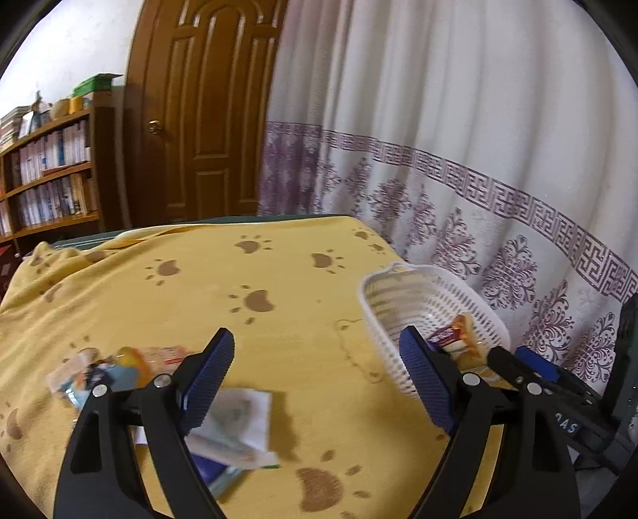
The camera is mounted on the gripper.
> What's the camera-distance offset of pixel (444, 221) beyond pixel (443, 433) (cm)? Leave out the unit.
23.7
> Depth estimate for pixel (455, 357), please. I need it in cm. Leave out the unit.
20.8
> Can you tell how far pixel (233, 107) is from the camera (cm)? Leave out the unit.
100.8
